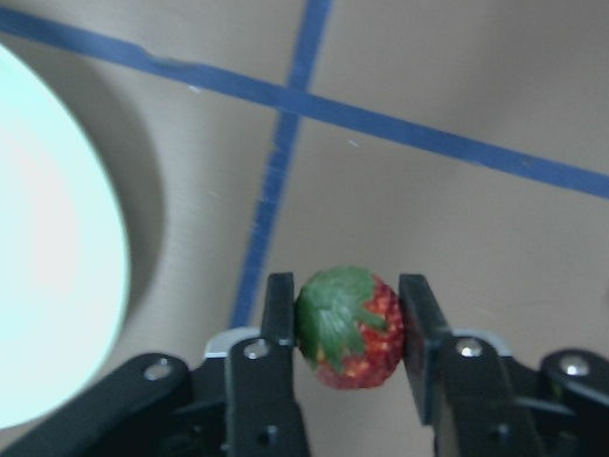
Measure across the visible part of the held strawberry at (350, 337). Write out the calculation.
Physical size ~ 3.1 cm
Endpoints: (350, 265), (350, 388)
Size in the image = 388 - 265 = 123 px
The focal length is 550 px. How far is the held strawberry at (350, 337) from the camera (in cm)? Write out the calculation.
Distance from the camera = focal length * physical size / size in the image = 550 * 3.1 / 123 = 13.9 cm
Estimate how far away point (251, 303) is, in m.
0.24
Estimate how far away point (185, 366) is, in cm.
11.0
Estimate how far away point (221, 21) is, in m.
0.20
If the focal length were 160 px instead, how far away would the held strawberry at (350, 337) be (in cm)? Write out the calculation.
Distance from the camera = focal length * physical size / size in the image = 160 * 3.1 / 123 = 4.0 cm
